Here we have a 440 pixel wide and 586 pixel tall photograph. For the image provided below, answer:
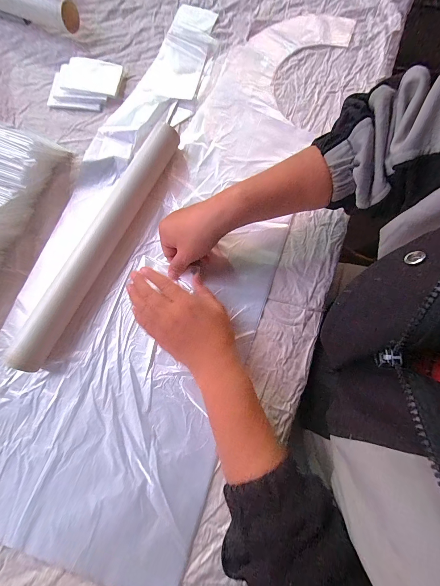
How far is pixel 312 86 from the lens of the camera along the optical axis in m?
0.42

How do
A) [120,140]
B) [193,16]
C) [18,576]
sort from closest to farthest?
[18,576] < [120,140] < [193,16]

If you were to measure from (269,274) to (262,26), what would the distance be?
0.44 meters

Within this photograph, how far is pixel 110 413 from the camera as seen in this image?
1.017 feet

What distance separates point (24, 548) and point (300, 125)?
63.8 cm

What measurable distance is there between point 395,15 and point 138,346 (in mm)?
686

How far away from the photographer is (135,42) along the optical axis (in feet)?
1.45

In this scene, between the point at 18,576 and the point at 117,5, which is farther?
the point at 117,5

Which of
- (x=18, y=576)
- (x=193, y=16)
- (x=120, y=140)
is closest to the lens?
(x=18, y=576)

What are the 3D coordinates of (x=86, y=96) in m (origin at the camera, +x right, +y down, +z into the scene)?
(-0.206, -0.305, 0.402)

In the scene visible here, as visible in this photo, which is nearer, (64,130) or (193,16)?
(64,130)

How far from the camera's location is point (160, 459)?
299 mm

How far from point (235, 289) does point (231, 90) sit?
1.059 feet

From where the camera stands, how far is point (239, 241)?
362 mm

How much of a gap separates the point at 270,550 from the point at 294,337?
0.20m

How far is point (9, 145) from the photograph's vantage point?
1.098 feet

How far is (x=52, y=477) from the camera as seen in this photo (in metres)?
0.29

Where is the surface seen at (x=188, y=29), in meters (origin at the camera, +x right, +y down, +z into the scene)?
(-0.052, -0.433, 0.426)

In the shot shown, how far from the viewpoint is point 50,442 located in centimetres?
30.3

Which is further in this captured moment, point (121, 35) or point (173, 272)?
point (121, 35)

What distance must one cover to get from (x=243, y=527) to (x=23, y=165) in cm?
46.3

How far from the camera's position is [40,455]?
298 mm

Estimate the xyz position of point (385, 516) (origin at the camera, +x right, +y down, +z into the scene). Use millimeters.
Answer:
(102, 138, 160)
